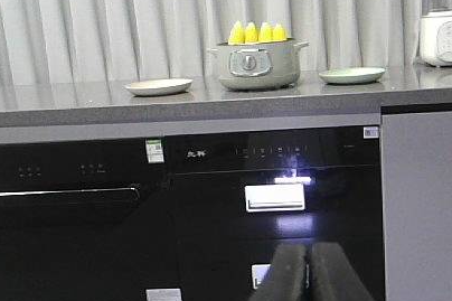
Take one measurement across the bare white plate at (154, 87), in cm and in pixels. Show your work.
Actual size ≈ 17.4 cm
Edges: (128, 89), (189, 85)
Size in the image = √((189 - 128)² + (89 - 85)²) = 61 px
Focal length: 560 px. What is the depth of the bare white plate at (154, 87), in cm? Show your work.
Distance = focal length × actual size / size in the image = 560 × 17.4 / 61 = 159.7 cm
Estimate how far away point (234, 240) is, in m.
1.562
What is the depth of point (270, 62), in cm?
152.9
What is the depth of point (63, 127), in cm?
150.3
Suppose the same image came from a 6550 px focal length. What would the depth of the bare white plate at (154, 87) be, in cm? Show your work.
Distance = focal length × actual size / size in the image = 6550 × 17.4 / 61 = 1868.4 cm
